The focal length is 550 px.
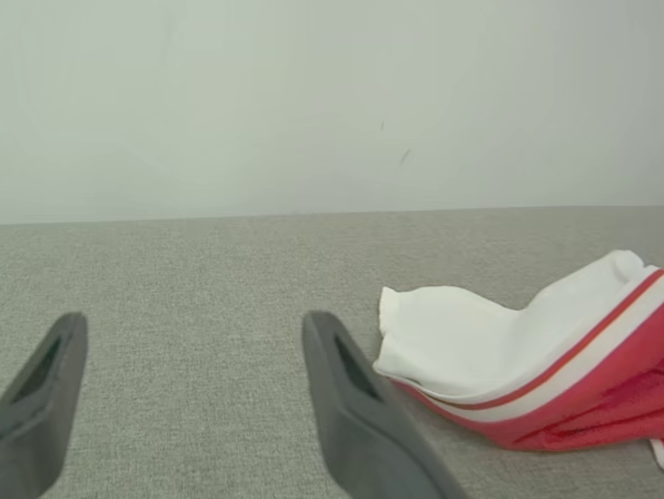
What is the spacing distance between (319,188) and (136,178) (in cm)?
20.0

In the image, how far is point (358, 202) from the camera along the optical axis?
63.6cm

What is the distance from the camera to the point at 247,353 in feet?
0.893

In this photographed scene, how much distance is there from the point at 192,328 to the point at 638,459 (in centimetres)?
20.6

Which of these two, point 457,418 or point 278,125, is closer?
point 457,418

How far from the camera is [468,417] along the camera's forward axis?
24.0 centimetres

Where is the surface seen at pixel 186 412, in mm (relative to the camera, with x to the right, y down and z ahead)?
(-64, 73, 233)

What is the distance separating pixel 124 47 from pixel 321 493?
0.448m

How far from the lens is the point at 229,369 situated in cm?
26.1

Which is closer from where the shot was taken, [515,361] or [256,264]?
[515,361]

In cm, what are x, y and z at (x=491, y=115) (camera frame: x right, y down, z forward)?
(16.1, -14.0, 63.8)

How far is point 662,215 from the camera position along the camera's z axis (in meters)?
0.550

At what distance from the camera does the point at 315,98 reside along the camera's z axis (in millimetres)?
573

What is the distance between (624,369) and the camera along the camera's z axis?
0.256 meters

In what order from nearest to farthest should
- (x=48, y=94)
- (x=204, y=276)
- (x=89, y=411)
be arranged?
(x=89, y=411) → (x=204, y=276) → (x=48, y=94)

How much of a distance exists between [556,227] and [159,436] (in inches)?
14.48

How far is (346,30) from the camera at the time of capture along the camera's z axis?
55.5cm

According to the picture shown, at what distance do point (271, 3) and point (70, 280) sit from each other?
342mm

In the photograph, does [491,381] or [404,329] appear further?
[404,329]

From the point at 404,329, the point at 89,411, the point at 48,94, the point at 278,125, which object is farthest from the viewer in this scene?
the point at 278,125

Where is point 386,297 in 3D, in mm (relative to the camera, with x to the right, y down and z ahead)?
(29, 28, 323)

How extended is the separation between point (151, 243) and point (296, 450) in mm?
206

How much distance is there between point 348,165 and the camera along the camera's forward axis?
2.015ft
